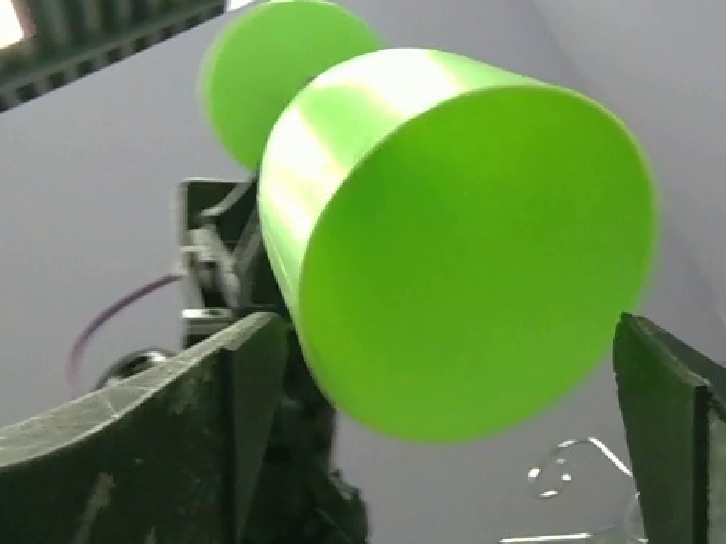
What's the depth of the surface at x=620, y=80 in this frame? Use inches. Somewhere near 35.7 in.
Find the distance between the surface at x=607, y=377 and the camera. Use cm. Depth: 93.8 cm.
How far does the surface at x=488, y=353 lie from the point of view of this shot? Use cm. About 14.9 cm.
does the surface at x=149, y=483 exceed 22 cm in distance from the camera no
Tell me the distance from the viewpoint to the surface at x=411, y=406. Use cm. Close to 14.8 cm.
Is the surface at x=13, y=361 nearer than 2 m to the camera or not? yes
